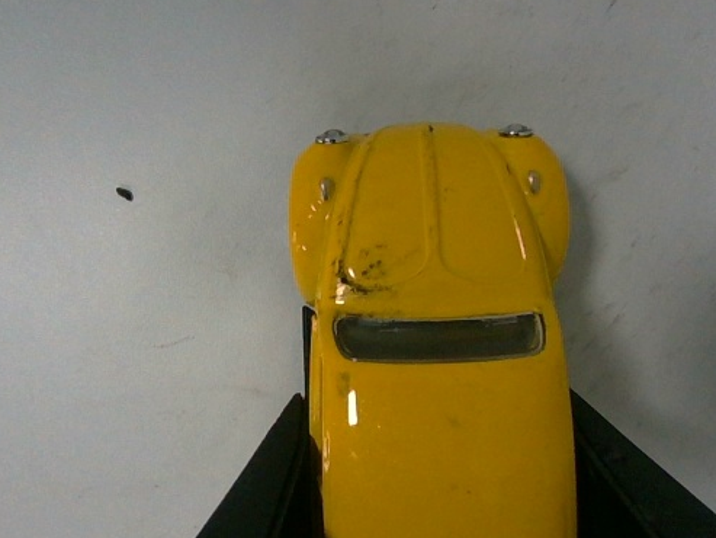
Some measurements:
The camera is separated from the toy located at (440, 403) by 0.079 m.
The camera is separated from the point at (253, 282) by 0.115 m.
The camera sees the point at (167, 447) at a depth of 0.115 m.
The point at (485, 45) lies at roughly 0.116 m from the camera.
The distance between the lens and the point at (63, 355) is 0.117 m.
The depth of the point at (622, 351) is 0.112 m.
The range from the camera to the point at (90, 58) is 0.119 m.
